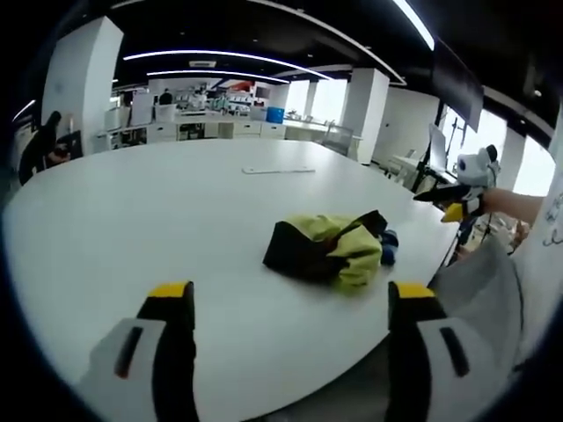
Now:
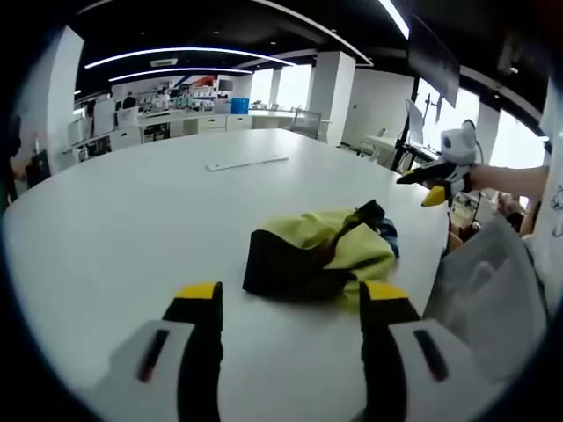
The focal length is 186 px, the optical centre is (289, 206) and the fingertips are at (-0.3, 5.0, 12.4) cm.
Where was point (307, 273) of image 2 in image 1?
[314, 258]
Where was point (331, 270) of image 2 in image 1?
[331, 257]
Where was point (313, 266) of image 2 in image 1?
[319, 254]
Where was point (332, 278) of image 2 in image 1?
[333, 264]
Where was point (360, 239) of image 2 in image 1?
[357, 236]
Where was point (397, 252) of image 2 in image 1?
[391, 255]
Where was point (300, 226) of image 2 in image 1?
[314, 223]
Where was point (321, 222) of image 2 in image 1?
[331, 222]
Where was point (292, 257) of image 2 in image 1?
[304, 245]
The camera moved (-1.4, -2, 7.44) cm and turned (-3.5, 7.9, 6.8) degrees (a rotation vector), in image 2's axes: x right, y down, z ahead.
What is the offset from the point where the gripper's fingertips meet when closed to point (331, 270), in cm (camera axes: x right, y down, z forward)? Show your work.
Match in image 1: (331, 257)
Lens distortion: small
Without the rotation = (331, 257) rotated by (3.5, -7.9, -6.8) degrees = (309, 240)
Parallax in y = 240 - 270 = -30 px
Pixels from centre = 240 - 206 = 34 px
Depth = (focal length · move down - pixels from centre · move ahead) / parallax = (186 · (-2) - 34 · 7.44) / (-30) = (-372 - 252.96) / (-30) = -624.96 / (-30) = 20.8 cm
Right of the camera ≈ 4.9 cm
Down from the camera ≈ 7.5 cm
Offset = (right, down, depth) - fingertips = (4.9, 7.5, 20.8) - (-0.3, 5.0, 12.4) = (5.2, 2.5, 8.4) cm
Between the fingers? no
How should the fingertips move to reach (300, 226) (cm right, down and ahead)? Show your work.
Match in image 1: (314, 223)
Lens distortion: small
Without the rotation = (314, 223) rotated by (3.5, -7.9, -6.8) degrees = (289, 210)
Parallax in y = 210 - 226 = -16 px
Pixels from centre = 210 - 206 = 4 px
Depth = (focal length · move down - pixels from centre · move ahead) / parallax = (186 · (-2) - 4 · 7.44) / (-16) = (-372 - 29.76) / (-16) = -401.76 / (-16) = 25.1 cm
Right of the camera = (x - centre x) · depth / focal length = (300 - 289) · 25.1 / 186 = 1.5 cm
Down from the camera = (y - centre y) · depth / focal length = (226 - 206) · 25.1 / 186 = 2.7 cm
Offset = (right, down, depth) - fingertips = (1.5, 2.7, 25.1) - (-0.3, 5.0, 12.4) = (1.8, -2.3, 12.7) cm
Between the fingers? no
